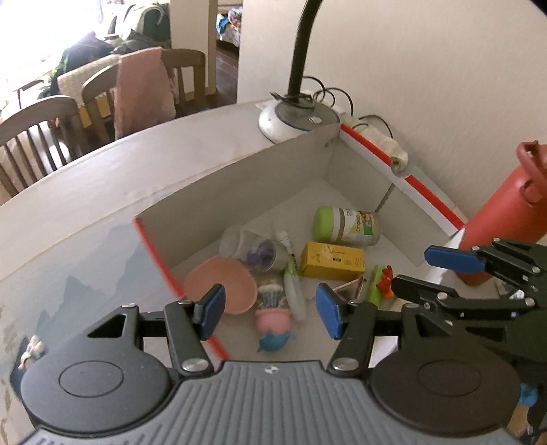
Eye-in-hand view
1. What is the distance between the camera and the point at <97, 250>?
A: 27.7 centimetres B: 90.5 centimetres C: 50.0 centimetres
A
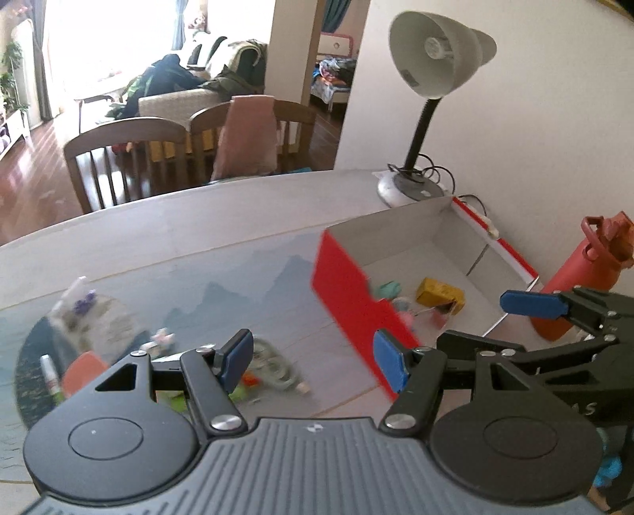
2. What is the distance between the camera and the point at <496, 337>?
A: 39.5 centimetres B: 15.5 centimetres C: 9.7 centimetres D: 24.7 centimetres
A
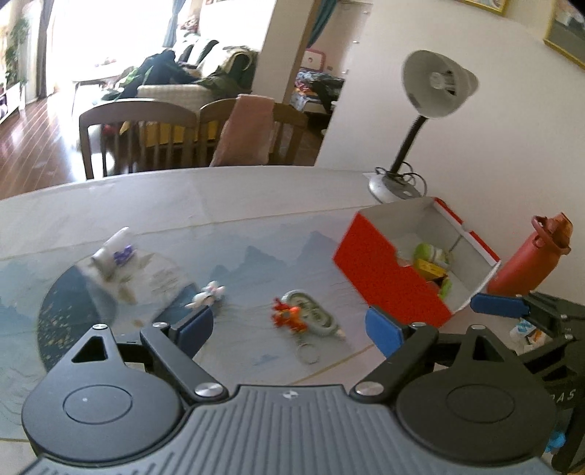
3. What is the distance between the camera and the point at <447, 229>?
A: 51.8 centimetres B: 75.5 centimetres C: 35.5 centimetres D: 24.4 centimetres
A
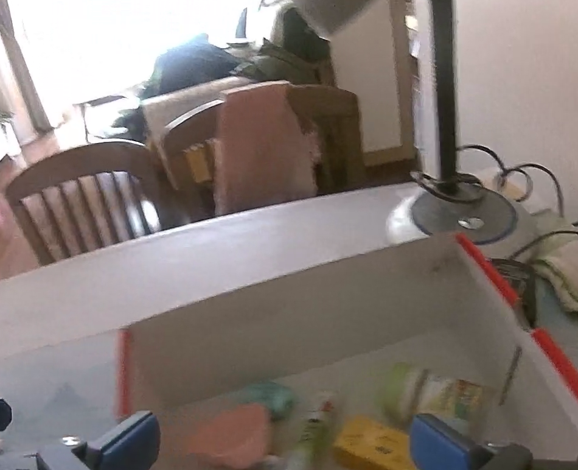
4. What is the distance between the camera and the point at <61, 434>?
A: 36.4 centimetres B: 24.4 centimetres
A
